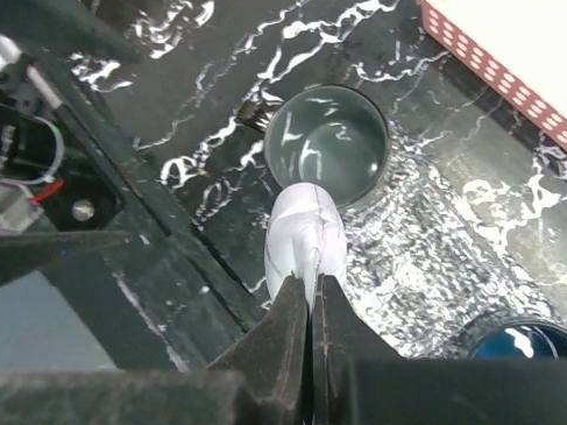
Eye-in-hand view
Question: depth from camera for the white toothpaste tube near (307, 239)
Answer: 15.0cm

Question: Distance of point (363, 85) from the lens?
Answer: 43.9cm

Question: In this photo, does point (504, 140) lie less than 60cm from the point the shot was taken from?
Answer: Yes

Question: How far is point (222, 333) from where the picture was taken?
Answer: 46.3cm

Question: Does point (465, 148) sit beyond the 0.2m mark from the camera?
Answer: Yes

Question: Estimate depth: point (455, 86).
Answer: 41.9cm

